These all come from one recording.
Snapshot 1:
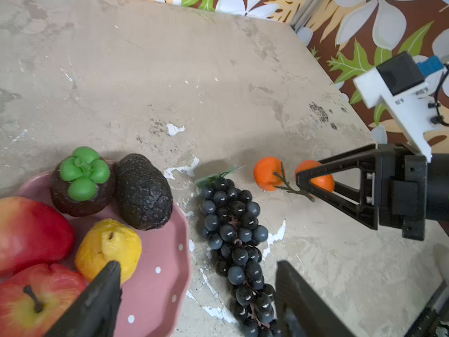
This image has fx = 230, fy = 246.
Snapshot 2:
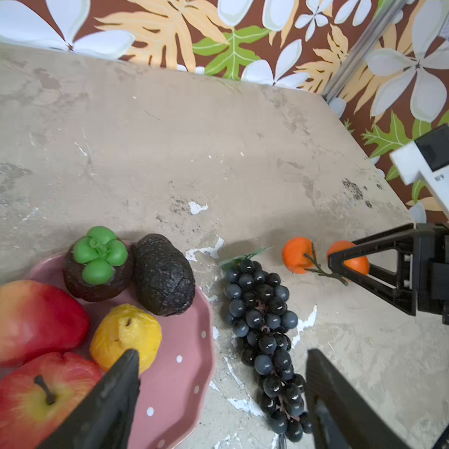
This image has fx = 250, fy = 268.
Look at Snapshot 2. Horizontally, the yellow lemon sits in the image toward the left.
